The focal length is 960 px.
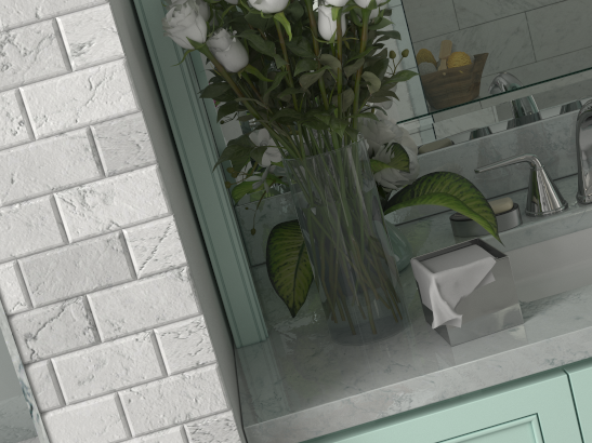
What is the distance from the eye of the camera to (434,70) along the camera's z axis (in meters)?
1.97

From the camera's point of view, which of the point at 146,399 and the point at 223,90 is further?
the point at 223,90

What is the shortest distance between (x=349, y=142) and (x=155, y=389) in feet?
1.64

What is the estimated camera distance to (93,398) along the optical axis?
1225 mm

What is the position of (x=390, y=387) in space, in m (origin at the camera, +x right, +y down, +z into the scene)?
(0.13, 0.23, 1.33)

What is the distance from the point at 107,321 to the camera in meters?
1.20

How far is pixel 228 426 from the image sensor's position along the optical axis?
4.09ft

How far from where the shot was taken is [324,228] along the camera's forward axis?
56.7 inches

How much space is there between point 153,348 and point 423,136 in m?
0.96

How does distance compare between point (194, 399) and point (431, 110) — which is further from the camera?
point (431, 110)

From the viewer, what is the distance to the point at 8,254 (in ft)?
3.82

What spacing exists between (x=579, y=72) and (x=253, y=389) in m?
1.02

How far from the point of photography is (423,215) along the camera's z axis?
2.03 metres

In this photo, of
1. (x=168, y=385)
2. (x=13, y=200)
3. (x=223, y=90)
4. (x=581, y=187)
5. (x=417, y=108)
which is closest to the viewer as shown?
(x=13, y=200)

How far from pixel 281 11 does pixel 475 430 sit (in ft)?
2.11

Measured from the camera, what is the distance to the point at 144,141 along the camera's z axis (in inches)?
45.3

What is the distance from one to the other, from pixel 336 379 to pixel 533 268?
61cm

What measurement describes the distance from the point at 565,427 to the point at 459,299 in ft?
0.77

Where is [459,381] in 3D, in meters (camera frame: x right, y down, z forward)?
(0.22, 0.22, 1.34)

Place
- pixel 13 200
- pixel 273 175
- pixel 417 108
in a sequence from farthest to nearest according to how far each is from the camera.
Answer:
pixel 417 108
pixel 273 175
pixel 13 200

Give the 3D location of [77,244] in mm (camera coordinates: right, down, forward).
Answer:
(-268, 28, 1172)

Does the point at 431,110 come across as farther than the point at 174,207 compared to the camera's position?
Yes

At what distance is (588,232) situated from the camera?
184 centimetres
